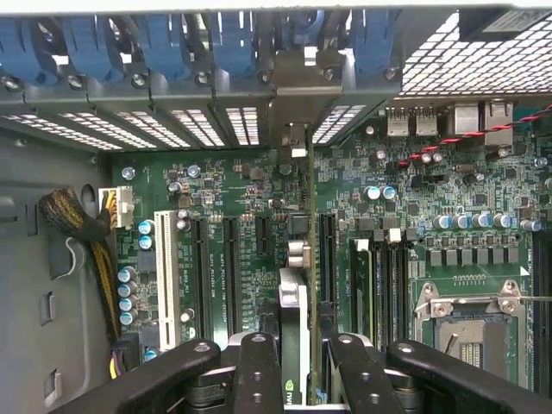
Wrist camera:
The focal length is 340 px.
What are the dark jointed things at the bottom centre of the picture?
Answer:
Robot gripper fingers
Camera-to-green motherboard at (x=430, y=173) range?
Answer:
Estimated at 0.222 m.
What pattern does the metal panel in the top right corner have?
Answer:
It is covered in a mesh of small repeating holes that let light through.
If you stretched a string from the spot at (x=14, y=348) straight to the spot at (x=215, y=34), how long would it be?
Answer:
Approximately 0.146 m.
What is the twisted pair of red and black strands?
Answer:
It is a thin electrical wire pair running across the board.
